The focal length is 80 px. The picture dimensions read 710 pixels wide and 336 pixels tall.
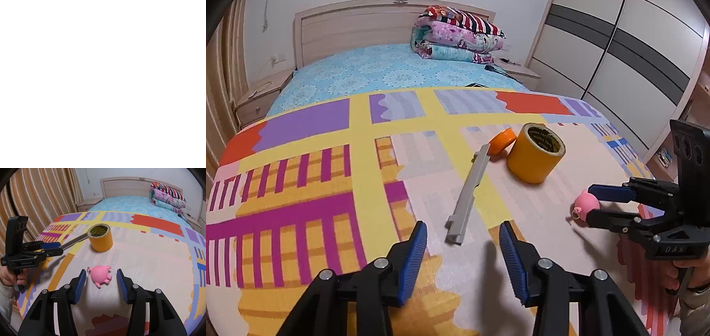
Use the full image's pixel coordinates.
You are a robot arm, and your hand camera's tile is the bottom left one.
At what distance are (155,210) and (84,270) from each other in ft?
3.709

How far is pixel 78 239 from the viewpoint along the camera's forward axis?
20.1 centimetres

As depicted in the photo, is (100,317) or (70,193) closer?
(100,317)

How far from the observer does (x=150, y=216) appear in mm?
212

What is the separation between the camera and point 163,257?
126 mm

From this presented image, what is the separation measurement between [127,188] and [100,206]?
2.599 ft

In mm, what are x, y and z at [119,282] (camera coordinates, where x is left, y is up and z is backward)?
(-24, -42, -103)

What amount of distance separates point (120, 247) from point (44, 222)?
1.439 m

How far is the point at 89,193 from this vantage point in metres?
1.616

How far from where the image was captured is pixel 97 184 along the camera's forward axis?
4.430ft

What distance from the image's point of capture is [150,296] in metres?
0.064

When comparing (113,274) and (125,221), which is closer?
(113,274)

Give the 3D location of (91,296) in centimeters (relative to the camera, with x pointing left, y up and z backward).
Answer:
(1.8, -7.3, -11.6)

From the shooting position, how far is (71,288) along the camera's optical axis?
0.074 metres

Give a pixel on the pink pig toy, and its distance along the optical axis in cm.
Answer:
[101,276], 11.5 cm

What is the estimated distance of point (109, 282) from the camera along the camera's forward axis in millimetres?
125

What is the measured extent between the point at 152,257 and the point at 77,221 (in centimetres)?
27.7

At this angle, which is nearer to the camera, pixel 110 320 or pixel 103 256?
pixel 110 320
